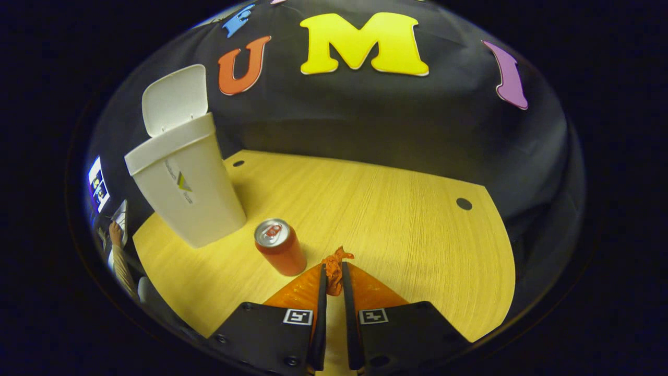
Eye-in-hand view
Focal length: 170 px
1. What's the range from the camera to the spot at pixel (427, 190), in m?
About 0.461 m from the camera.
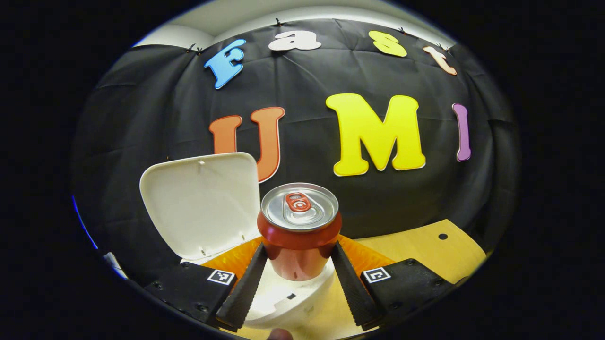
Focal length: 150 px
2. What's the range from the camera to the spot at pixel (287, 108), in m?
About 0.464 m from the camera.
